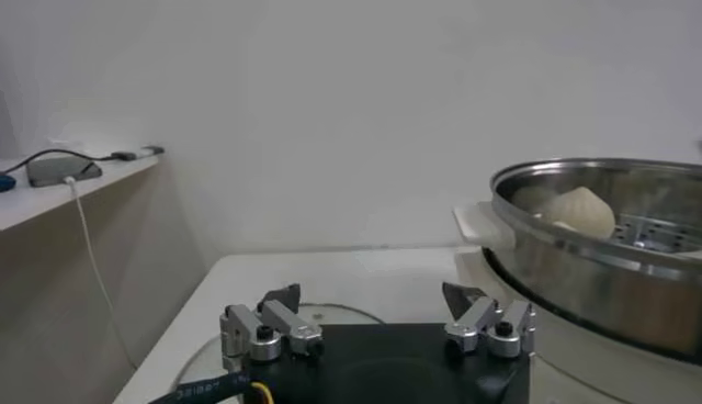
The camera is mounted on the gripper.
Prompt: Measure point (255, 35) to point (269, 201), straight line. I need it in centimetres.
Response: Looks like 29.5 cm.

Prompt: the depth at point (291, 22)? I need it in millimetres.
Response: Point (291, 22) sits about 597 mm away.

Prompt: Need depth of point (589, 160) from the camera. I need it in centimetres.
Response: Somewhere near 45.1 cm.

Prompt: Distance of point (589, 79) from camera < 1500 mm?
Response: Yes.

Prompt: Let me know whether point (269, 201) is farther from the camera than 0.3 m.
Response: Yes.

